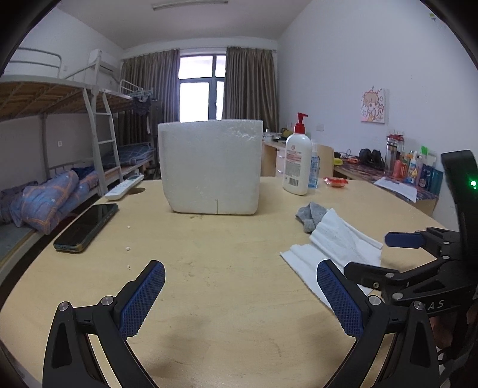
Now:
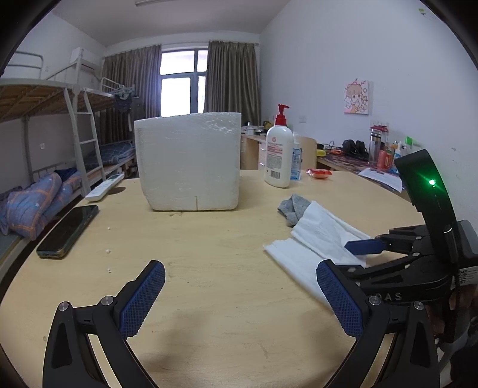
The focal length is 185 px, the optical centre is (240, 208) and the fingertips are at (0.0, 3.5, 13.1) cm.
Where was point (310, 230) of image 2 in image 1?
[328, 235]
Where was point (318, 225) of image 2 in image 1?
[335, 230]
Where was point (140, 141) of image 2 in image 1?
[163, 145]
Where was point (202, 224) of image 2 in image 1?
[221, 227]
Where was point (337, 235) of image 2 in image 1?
[353, 242]
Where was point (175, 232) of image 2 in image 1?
[195, 234]
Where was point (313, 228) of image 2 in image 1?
[331, 234]
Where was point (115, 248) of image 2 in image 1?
[135, 246]
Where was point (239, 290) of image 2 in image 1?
[254, 292]
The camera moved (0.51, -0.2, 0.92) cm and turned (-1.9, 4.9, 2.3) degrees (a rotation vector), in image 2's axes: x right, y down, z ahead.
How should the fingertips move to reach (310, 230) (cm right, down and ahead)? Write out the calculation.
In image 1: (328, 235)
Lens distortion: small
Without the rotation = (328, 235) rotated by (1.9, -4.9, -2.3) degrees = (310, 225)
Shift in y = 225 − 230 = -5 px, too small to triangulate
Depth ≈ 22.7 cm
Right of the camera ≈ 9.1 cm
Down from the camera ≈ 2.9 cm
Offset = (right, down, depth) − fingertips = (9.1, 2.9, 22.7) − (0.0, 3.5, 13.1) = (9.1, -0.6, 9.6) cm
If I closed now, would that point be between the fingertips? no
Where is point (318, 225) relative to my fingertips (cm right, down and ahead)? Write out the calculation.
In image 1: (335, 230)
Lens distortion: too large to triangulate
Depth ≈ 22.4 cm
Right of the camera ≈ 10.1 cm
Down from the camera ≈ 2.2 cm
Offset = (right, down, depth) − fingertips = (10.1, 2.2, 22.4) − (0.0, 3.5, 13.1) = (10.1, -1.3, 9.3) cm
If I closed now, would that point be between the fingertips? no
